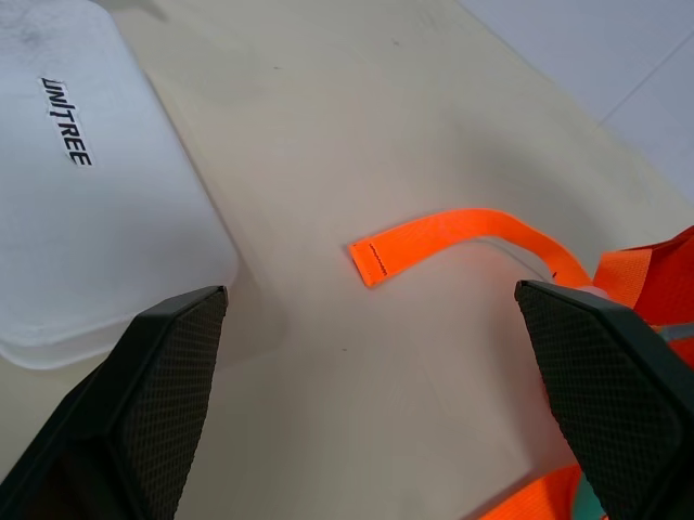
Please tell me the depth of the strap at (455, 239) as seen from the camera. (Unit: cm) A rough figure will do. 24
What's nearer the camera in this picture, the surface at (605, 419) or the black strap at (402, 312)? No black strap visible.
